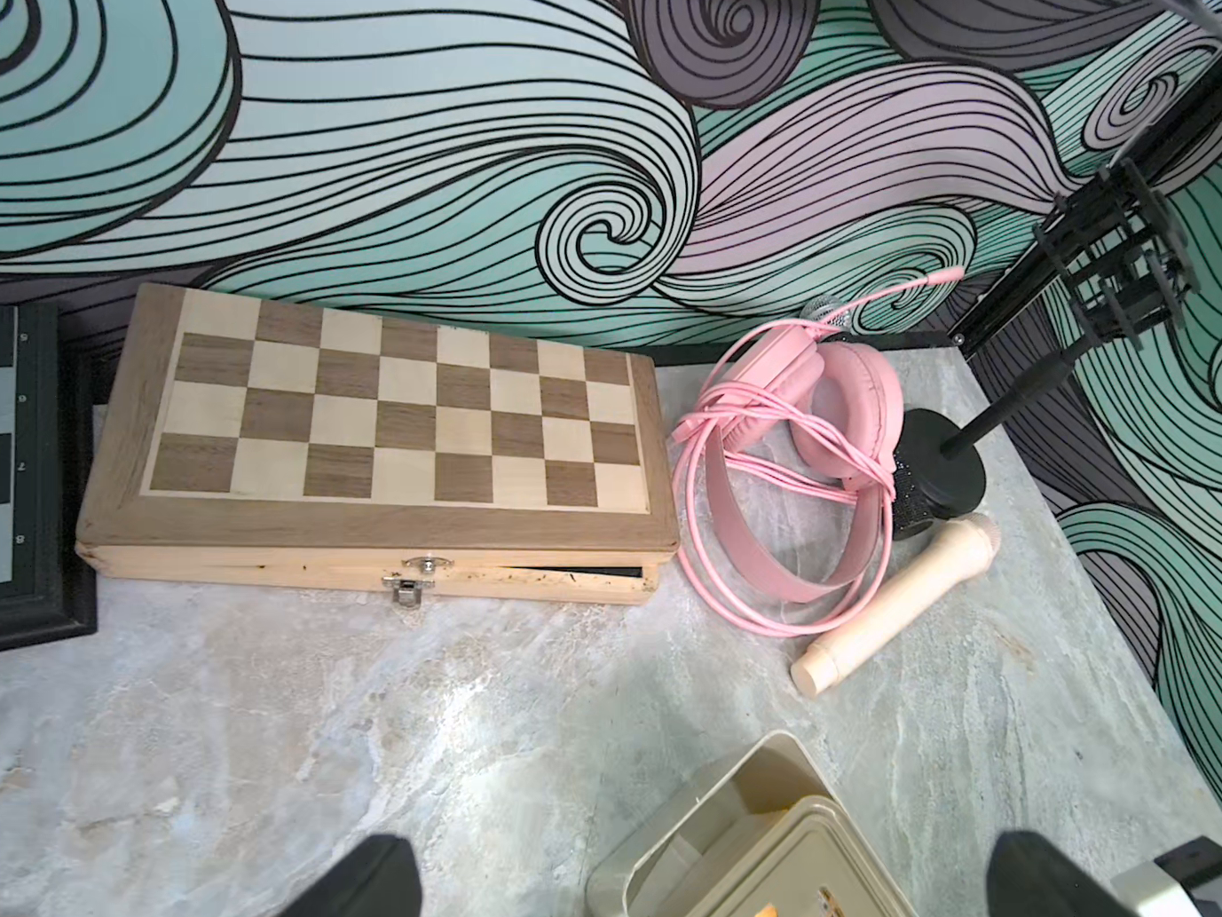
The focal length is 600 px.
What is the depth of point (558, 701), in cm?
35.7
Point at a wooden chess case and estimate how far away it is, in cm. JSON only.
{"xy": [254, 405], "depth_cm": 31.1}
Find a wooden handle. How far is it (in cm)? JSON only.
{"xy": [957, 556], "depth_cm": 47.8}
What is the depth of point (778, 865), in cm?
28.0
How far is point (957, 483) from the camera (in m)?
0.545
